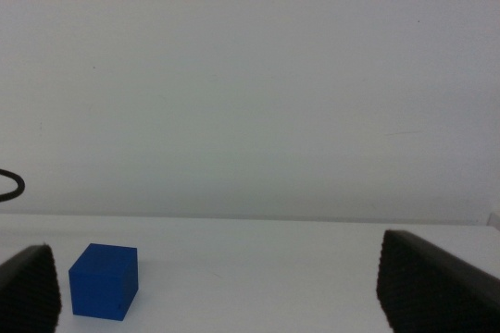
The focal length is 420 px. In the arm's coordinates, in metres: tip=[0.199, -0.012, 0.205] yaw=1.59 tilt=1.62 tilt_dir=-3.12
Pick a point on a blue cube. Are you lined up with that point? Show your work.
Blue cube: pixel (105, 269)
Where the gripper would land if lowered straight down: below the image
Gap right in the image ≈ -0.094 m
Gap up in the image ≈ 0.254 m
Image right, in the arm's axes = (cos(yaw), sin(yaw)) = (cos(1.59), sin(1.59)) = (-0.019, 1.000)
Image up, in the arm's axes = (-sin(yaw), cos(yaw)) = (-1.000, -0.019)
Move = gap right × image right + gap up × image up = -0.094 × (-0.019, 1.000) + 0.254 × (-1.000, -0.019) = (-0.252, -0.099) m
Goal = tip + move = (0.199, -0.012) + (-0.252, -0.099) = (-0.053, -0.111) m
Distance to move = √((-0.252)² + (-0.099)²) = 0.271 m
Lined up (within 0.02 m)? 0.271 ≥ 0.02, so no
